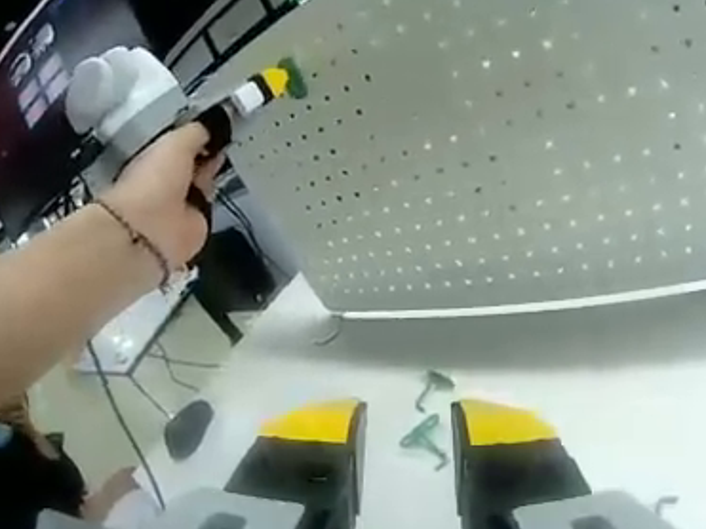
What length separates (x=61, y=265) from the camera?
0.170 m

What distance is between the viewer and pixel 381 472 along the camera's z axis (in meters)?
0.336

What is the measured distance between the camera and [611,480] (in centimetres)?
21.2

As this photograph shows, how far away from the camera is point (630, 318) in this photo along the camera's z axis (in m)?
0.309

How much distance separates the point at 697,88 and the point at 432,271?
31.8cm

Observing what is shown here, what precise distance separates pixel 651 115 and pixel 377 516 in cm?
38.6

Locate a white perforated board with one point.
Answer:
(627, 88)

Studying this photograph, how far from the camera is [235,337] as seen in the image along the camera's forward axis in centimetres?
97.9

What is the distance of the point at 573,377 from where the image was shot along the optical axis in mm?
304

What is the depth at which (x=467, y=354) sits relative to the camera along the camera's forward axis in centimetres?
40.1

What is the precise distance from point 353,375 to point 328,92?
1.042 feet

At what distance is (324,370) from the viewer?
1.670ft

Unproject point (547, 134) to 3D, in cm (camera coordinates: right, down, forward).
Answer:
(14.9, -9.9, 27.3)

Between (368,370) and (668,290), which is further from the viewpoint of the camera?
(368,370)

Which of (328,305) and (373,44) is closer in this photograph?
(373,44)

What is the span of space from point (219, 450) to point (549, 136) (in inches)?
20.30

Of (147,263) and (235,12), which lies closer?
(147,263)

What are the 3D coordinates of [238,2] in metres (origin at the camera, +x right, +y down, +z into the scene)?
(-1.346, -2.771, 3.588)

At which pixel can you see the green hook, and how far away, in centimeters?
(295, 78), 35.8 centimeters
